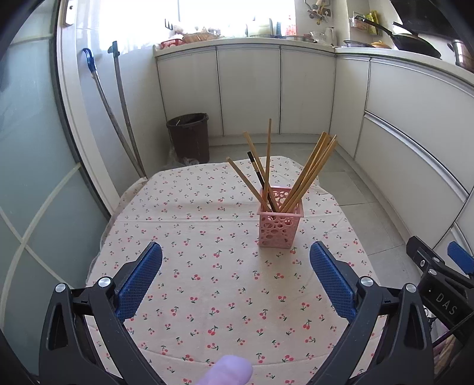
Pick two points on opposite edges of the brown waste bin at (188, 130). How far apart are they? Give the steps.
Real span ~ 21.7 cm
Opposite edges: (171, 138), (208, 138)
Span in pixels = 208 - 171 = 37 px
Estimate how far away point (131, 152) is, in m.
0.568
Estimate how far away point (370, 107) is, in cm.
68.3
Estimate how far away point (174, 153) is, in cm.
104.1
